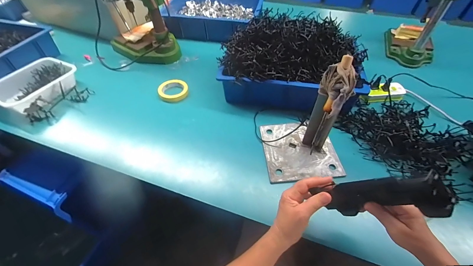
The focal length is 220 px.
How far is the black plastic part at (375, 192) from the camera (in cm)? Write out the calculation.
Endpoints: (310, 193), (453, 196)
Real span: about 23.6 cm
Span in the image = sqrt((453 - 310)^2 + (196 - 193)^2) = 143 px
Distance = focal length * real span / span in the image = 220 * 23.6 / 143 = 36.3 cm
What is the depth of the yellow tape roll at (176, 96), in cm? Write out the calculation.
Endpoints: (157, 90), (188, 90)
Real span: about 11.3 cm
Span in the image = 188 - 157 = 31 px
Distance = focal length * real span / span in the image = 220 * 11.3 / 31 = 80.2 cm
